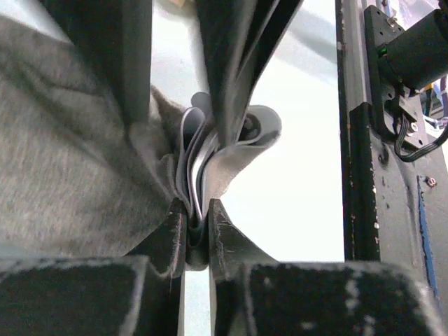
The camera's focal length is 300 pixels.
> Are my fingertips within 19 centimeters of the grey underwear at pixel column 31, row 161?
Yes.
